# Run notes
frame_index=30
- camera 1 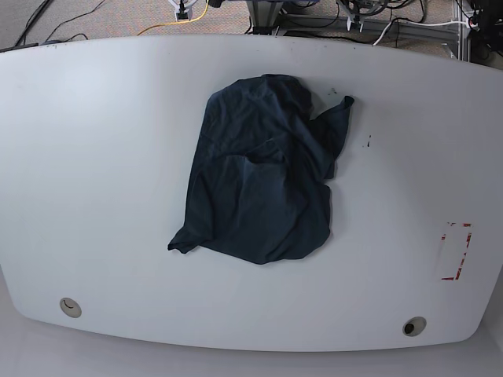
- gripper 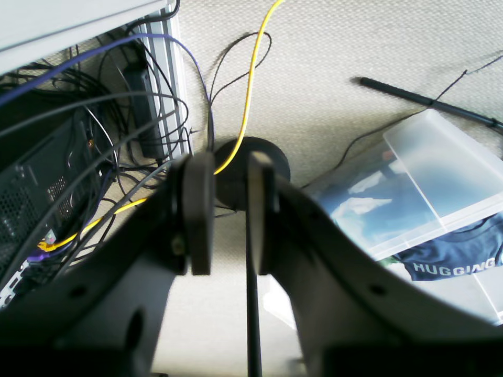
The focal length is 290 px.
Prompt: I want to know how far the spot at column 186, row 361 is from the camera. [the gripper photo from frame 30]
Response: 157.6 cm

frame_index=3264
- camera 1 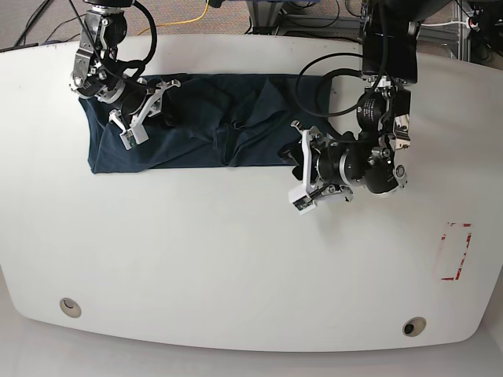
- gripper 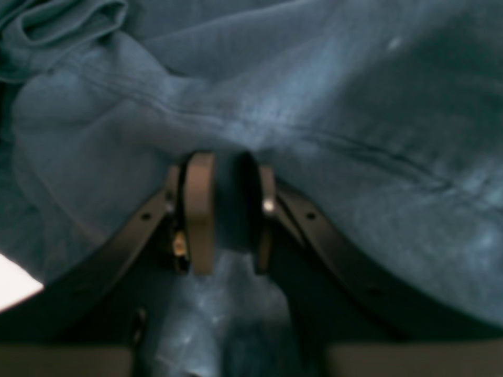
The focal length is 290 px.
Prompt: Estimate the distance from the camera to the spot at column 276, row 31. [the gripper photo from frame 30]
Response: 57.3 cm

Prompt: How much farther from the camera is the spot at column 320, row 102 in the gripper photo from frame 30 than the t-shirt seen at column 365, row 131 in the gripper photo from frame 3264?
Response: 56.2 cm

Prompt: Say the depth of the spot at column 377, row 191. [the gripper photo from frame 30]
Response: 70.1 cm

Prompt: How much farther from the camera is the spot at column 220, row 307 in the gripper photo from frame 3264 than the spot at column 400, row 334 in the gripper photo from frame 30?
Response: 6.1 cm

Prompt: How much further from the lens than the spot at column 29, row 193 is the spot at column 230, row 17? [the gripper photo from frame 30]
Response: 10.9 cm

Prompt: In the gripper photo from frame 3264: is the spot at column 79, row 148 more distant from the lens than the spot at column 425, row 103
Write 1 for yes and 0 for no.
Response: 1

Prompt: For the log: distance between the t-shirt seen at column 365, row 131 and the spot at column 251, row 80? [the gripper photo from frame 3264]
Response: 4.6 cm

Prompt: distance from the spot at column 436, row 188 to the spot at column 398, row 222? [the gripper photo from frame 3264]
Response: 1.6 cm

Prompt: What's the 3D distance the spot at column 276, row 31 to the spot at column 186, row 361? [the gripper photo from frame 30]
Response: 167.7 cm

